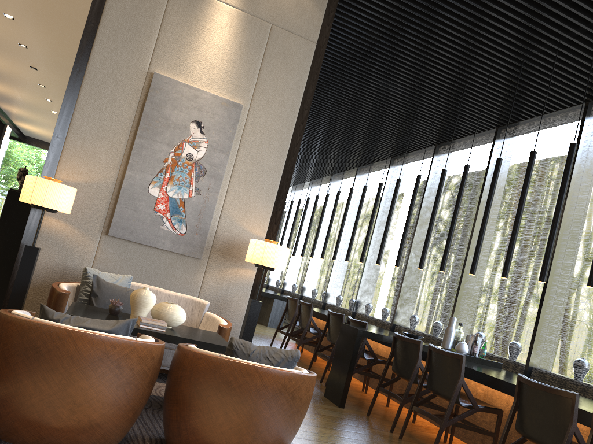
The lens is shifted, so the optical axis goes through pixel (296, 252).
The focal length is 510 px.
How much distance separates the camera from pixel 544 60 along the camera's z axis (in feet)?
17.7

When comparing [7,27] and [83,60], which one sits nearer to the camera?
[83,60]

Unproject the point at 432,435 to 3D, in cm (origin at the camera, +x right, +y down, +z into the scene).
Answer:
(124, 168, 468)

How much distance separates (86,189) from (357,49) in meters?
3.61

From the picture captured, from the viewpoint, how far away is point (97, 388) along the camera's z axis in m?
2.26

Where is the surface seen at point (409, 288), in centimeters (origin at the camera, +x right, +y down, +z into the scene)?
(192, 61, 871)

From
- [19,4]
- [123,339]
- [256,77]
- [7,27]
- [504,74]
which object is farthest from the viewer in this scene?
[7,27]

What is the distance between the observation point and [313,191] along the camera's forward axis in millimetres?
14174

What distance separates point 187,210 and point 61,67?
348 inches

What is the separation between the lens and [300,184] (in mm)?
15170

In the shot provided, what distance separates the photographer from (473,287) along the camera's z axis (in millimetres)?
7080

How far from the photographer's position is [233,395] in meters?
2.46

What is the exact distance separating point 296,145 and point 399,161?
5694mm

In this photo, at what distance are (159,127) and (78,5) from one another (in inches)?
195

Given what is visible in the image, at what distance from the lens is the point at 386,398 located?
597 cm

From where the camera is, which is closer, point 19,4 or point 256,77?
point 256,77

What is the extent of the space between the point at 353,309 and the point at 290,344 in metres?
1.85

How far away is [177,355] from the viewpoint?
2657 mm

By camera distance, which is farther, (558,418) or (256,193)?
(256,193)

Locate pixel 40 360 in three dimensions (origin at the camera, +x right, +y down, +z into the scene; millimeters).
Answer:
(-1084, 459, 2175)

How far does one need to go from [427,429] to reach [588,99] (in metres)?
4.18

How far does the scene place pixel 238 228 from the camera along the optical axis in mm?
4866

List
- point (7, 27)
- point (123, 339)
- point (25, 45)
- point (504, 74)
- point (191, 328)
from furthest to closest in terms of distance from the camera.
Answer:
point (25, 45) > point (7, 27) > point (504, 74) > point (191, 328) > point (123, 339)
